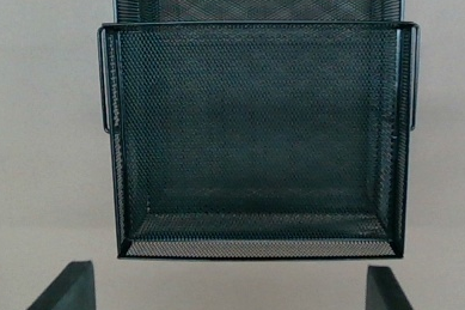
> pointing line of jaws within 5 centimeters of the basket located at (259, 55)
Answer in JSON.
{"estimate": false}
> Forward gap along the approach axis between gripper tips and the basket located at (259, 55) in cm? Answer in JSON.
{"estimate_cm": 36.5}
